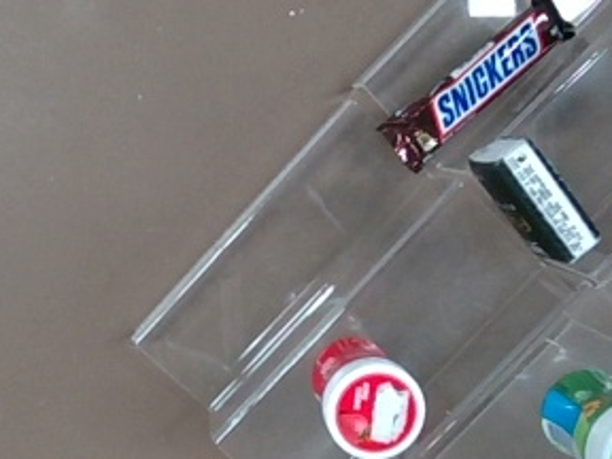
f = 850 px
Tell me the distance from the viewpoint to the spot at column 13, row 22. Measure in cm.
Close to 56.6 centimetres.
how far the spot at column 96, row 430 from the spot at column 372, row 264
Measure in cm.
It's about 23.1 centimetres.
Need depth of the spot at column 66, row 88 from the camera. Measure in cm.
Roughly 57.1 centimetres.
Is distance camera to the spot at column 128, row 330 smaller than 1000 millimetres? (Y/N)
Y
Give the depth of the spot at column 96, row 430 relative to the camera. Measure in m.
Approximately 0.590 metres.
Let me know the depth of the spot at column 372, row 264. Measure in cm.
59.1 centimetres, roughly.
